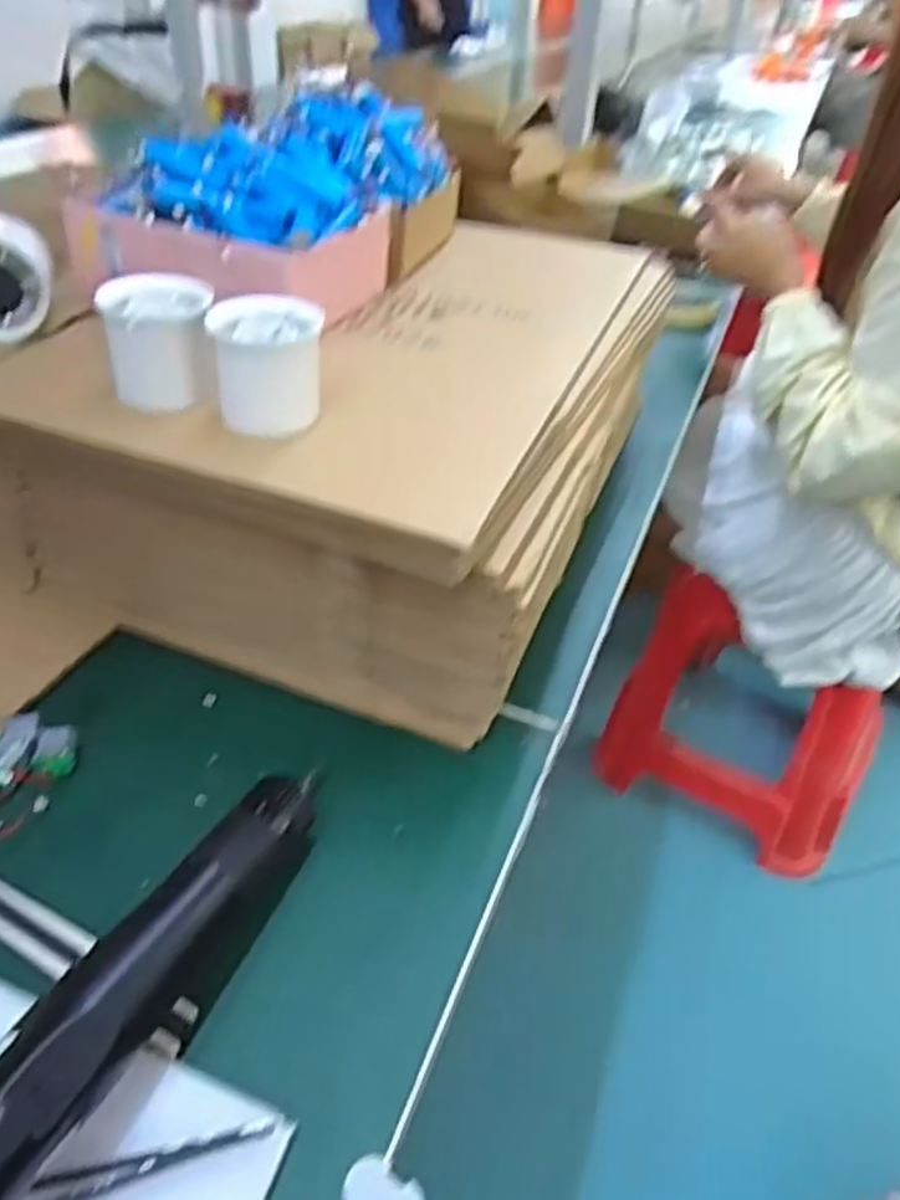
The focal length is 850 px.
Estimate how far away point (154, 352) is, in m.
0.421
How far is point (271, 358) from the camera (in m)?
0.406
